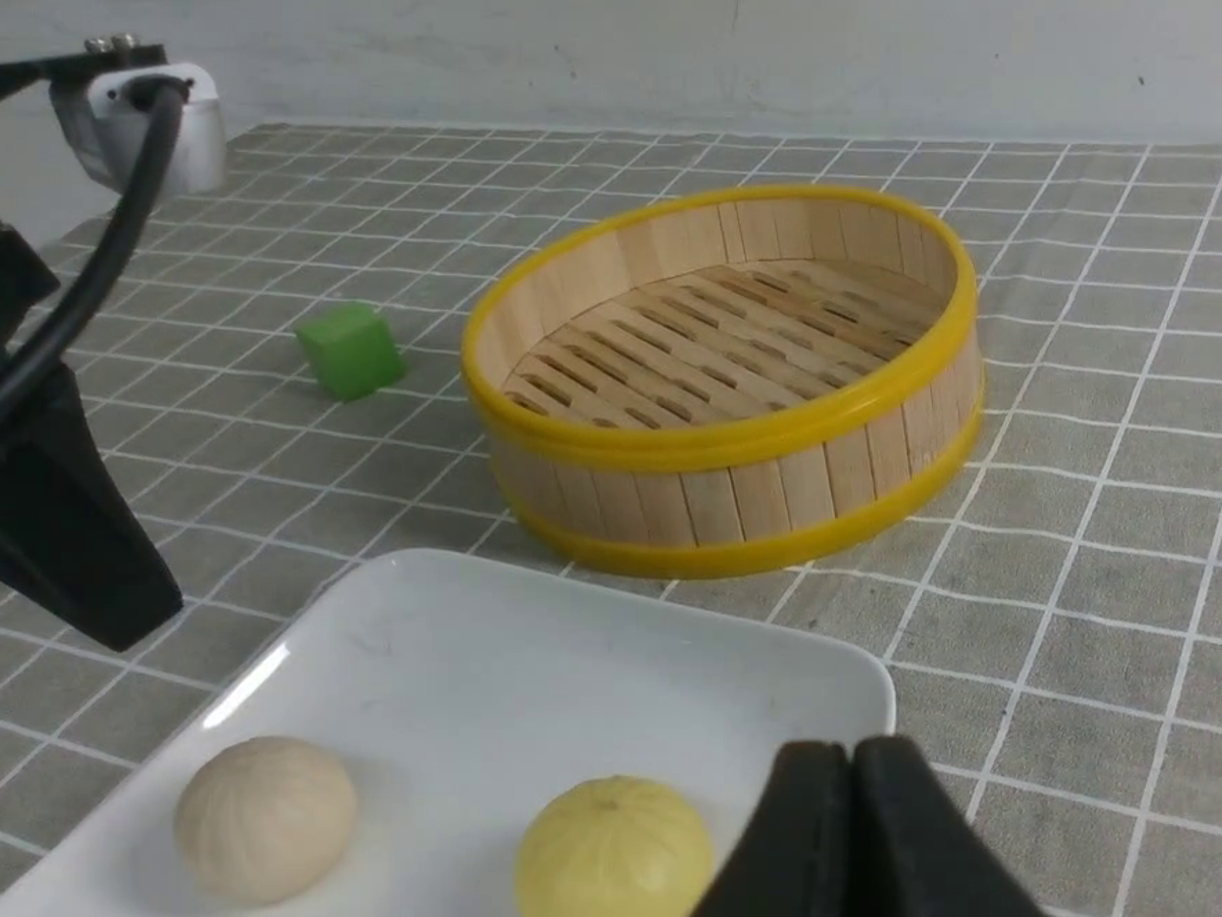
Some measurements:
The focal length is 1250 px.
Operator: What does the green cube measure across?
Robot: Something like 4.4cm.
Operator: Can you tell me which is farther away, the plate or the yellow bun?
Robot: It would be the plate.
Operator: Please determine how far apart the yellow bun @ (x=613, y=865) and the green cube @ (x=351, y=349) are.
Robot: Somewhere around 38.5cm.
